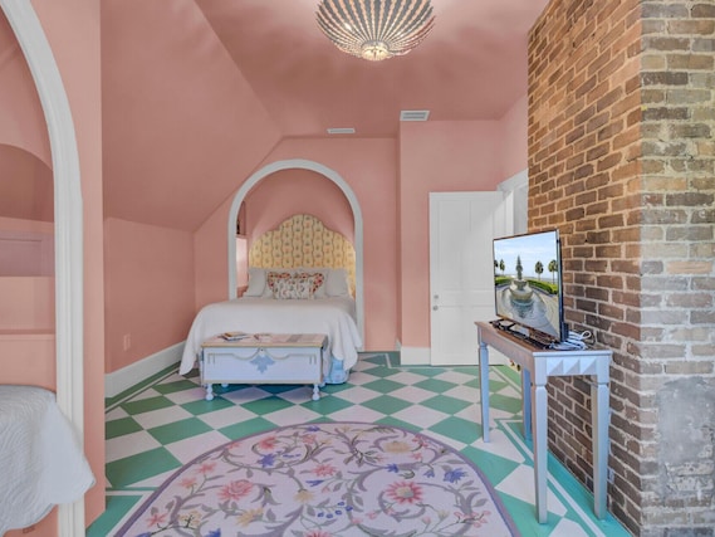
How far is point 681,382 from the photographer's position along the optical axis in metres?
1.69

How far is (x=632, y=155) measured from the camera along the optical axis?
68.3 inches

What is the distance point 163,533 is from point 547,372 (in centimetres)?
191

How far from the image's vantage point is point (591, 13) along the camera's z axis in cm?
203

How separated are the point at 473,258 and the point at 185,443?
325 cm

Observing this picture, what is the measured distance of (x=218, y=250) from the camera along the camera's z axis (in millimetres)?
5348

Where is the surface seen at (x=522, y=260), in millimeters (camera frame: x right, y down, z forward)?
(923, -42, 2203)

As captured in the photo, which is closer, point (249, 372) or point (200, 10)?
point (200, 10)

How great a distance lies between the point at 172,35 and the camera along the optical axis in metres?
2.68

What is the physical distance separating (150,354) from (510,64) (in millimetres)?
4465

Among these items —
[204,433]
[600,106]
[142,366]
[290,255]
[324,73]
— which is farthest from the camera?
[290,255]

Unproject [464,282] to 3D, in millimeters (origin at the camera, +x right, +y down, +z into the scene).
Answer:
(1204, 156, 4451)

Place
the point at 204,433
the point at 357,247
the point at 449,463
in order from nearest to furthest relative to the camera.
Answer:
the point at 449,463, the point at 204,433, the point at 357,247

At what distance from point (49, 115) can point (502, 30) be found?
109 inches

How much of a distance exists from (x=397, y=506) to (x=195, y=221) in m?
4.19

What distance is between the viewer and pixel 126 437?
2860 millimetres

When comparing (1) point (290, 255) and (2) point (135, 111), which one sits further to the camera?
(1) point (290, 255)

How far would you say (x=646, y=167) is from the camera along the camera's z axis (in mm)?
1688

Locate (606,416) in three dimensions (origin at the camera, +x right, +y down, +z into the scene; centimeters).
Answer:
(116, 69, 182)

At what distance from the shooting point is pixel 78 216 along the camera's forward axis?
178cm

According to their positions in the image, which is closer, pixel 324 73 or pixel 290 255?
pixel 324 73

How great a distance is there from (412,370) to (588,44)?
11.0 ft

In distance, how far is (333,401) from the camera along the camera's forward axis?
11.5 ft
